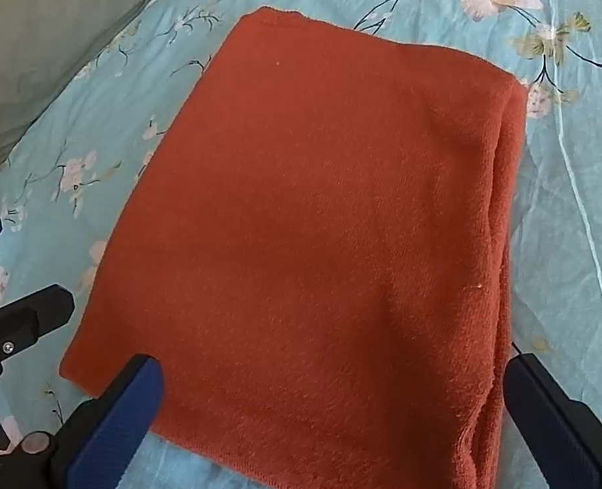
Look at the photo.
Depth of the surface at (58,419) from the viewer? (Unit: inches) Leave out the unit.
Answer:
8.9
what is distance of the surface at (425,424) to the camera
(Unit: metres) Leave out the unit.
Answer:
0.136
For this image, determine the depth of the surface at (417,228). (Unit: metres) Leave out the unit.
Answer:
0.185
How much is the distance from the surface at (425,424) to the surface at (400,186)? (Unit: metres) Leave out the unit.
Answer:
0.118
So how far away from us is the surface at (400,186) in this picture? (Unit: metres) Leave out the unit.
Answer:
0.203
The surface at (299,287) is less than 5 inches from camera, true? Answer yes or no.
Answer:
no
